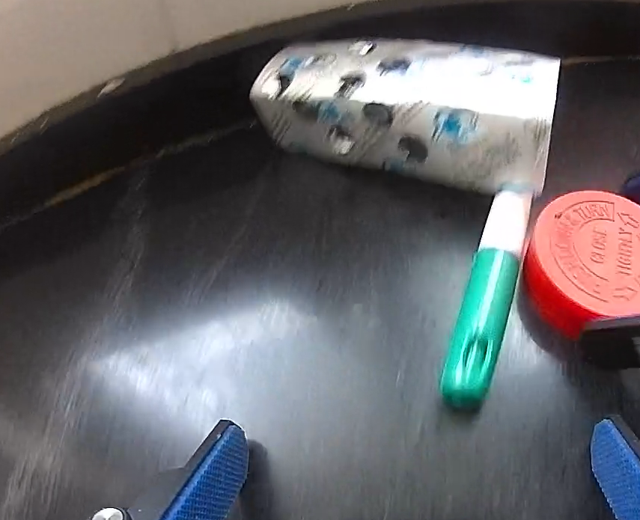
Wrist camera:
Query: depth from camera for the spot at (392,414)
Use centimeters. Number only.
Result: 11.8
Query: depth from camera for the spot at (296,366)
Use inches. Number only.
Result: 5.2
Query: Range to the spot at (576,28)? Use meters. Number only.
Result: 0.191
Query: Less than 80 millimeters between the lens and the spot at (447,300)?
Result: no
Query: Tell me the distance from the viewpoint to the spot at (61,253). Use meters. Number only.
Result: 0.186
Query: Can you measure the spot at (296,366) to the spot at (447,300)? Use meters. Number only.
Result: 0.050
